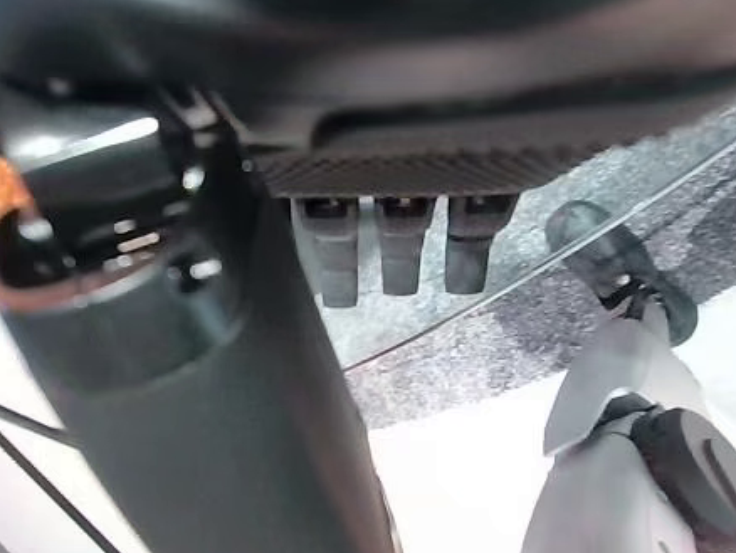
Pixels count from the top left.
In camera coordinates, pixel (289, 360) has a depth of 6 centimeters.
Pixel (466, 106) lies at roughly 6 centimeters from the camera.
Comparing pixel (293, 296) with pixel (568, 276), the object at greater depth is pixel (568, 276).
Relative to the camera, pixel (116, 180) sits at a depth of 5 centimeters.
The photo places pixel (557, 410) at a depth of 35 centimeters.
